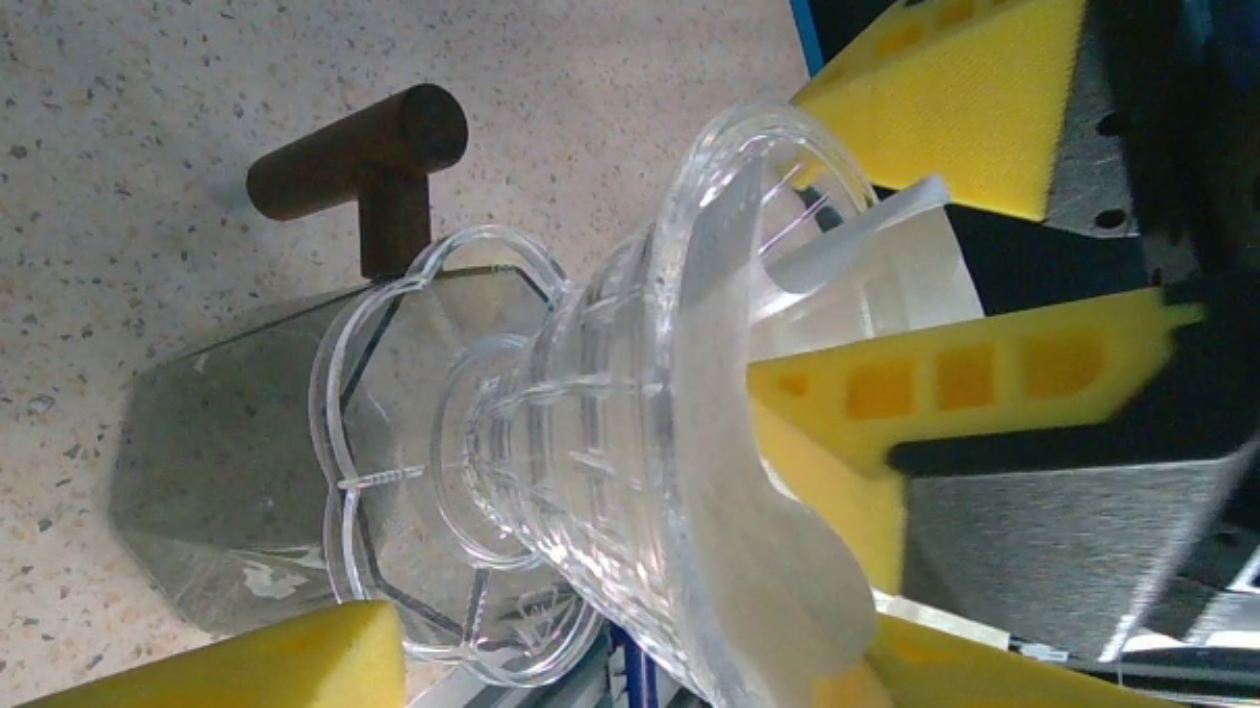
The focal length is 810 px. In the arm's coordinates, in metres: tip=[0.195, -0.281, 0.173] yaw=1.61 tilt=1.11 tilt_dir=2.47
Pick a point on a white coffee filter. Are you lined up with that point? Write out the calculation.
White coffee filter: pixel (771, 550)
Where the gripper would land, going straight down: (63, 609)
Gap right in the picture: about 0.004 m
Gap up in the picture: about 0.011 m
Picture right, in the arm's axes = (cos(yaw), sin(yaw)) = (cos(1.61), sin(1.61)) = (-0.039, 0.999)
Picture up, in the arm's axes = (-sin(yaw), cos(yaw)) = (-0.999, -0.039)
Move = gap right * picture right + gap up * picture up = 0.004 * (-0.039, 0.999) + 0.011 * (-0.999, -0.039) = (-0.011, 0.004) m
Target = tip + move = (0.195, -0.281) + (-0.011, 0.004) = (0.184, -0.277) m
Distance to move = sqrt((-0.011)^2 + 0.004^2) = 0.012 m
Lined up (within 0.02 m)? 0.012 < 0.02, so yes
